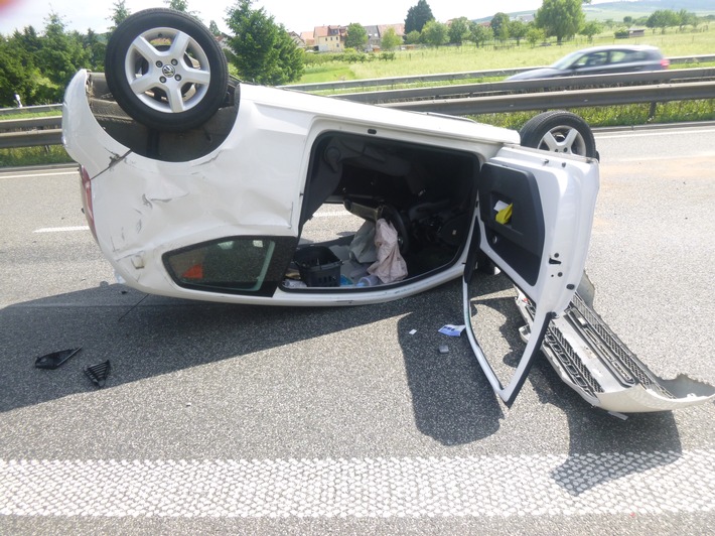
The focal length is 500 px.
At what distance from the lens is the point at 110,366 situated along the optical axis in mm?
3057

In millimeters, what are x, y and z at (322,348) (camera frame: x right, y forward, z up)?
(-220, 3164, -507)

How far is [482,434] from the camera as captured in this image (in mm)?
2395

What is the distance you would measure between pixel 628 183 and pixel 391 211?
12.3 feet

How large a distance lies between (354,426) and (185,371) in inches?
45.2

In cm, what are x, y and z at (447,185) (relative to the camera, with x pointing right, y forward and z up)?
(77, 424, 70)

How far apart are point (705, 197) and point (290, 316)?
15.9 ft

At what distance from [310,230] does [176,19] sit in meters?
2.75

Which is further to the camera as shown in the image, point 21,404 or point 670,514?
point 21,404

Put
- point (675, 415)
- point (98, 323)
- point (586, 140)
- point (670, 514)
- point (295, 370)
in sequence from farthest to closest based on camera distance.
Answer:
point (586, 140) → point (98, 323) → point (295, 370) → point (675, 415) → point (670, 514)

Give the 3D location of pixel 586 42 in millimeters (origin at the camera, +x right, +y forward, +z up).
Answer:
(30375, 66188, 29841)

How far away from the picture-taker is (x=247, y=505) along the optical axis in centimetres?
207

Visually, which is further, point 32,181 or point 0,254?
point 32,181

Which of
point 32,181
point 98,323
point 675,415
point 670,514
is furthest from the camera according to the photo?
point 32,181

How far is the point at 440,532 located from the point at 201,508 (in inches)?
38.4

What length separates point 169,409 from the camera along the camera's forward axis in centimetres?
267

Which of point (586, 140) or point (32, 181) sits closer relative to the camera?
point (586, 140)

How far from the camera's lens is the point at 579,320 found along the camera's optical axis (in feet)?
10.2

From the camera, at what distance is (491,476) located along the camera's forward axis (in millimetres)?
2172

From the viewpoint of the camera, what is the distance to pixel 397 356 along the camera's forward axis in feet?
9.98

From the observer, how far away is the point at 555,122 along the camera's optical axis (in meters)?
4.11

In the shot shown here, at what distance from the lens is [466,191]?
156 inches

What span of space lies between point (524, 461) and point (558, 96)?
28.7 ft
